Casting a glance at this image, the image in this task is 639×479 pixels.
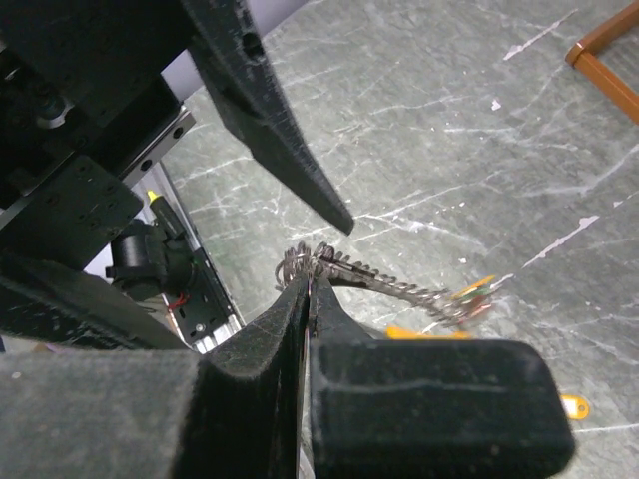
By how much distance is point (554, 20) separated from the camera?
1.630ft

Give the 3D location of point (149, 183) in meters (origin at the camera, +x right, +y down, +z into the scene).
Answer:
(-0.286, -0.086, 0.630)

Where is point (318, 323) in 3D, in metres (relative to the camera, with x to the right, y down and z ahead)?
(-0.002, 0.021, 0.096)

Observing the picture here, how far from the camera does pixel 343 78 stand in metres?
0.568

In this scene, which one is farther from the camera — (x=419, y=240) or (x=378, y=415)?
(x=419, y=240)

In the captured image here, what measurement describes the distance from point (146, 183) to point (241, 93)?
1.865 feet

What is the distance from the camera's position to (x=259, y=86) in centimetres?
12.9

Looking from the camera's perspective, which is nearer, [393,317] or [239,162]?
[393,317]

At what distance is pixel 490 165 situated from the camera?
19.06 inches

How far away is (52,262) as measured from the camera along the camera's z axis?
0.143 metres

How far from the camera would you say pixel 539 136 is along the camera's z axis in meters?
0.474

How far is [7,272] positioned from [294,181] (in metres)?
0.095

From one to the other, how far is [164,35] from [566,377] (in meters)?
0.477

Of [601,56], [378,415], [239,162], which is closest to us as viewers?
[378,415]

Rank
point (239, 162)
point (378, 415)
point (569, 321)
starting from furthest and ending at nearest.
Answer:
point (239, 162) → point (569, 321) → point (378, 415)

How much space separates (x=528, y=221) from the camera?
0.459 meters

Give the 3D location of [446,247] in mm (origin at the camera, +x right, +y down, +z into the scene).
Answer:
(146, 14, 480)

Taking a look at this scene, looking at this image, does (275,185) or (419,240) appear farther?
(275,185)

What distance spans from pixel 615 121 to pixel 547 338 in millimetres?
266

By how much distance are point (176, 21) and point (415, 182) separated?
419 millimetres

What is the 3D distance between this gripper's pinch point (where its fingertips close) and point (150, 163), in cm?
9.0

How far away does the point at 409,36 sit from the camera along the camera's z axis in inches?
21.71

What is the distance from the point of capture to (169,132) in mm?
168

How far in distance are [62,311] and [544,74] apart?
55.9cm

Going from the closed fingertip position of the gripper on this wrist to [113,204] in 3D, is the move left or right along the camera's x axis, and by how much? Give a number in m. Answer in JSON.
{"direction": "left", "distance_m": 0.082}

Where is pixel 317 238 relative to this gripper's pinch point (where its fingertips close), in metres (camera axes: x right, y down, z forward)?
(-0.010, -0.015, 0.381)

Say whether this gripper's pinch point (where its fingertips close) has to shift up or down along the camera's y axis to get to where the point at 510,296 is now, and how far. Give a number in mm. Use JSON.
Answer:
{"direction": "down", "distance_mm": 52}
